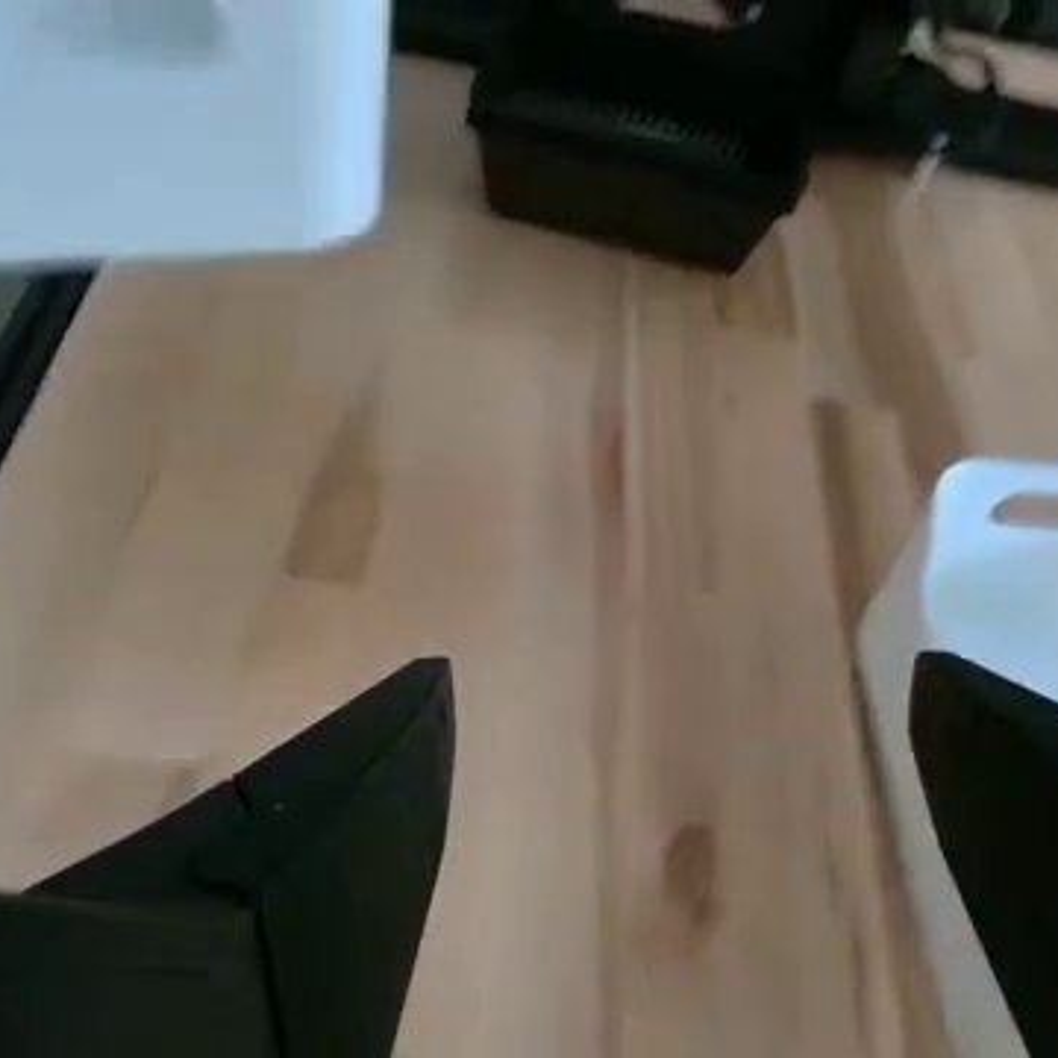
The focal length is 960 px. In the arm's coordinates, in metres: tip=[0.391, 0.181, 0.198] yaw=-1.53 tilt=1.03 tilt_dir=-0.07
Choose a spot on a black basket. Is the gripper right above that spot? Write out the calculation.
Black basket: pixel (606, 136)
Going straight down, the gripper lands at: (520, 1035)
Gap right in the image ≈ 0.008 m
Gap up in the image ≈ 0.351 m
Image right, in the arm's axes = (cos(yaw), sin(yaw)) = (cos(-1.53), sin(-1.53)) = (0.041, -0.999)
Image up, in the arm's axes = (-sin(yaw), cos(yaw)) = (0.999, 0.041)
Move = gap right * image right + gap up * image up = 0.008 * (0.041, -0.999) + 0.351 * (0.999, 0.041) = (0.351, 0.006) m
Target = tip + move = (0.391, 0.181) + (0.351, 0.006) = (0.742, 0.187) m
Length of the move = sqrt(0.351^2 + 0.006^2) = 0.351 m
Lined up (within 0.02 m)? 0.351 >= 0.02, so no
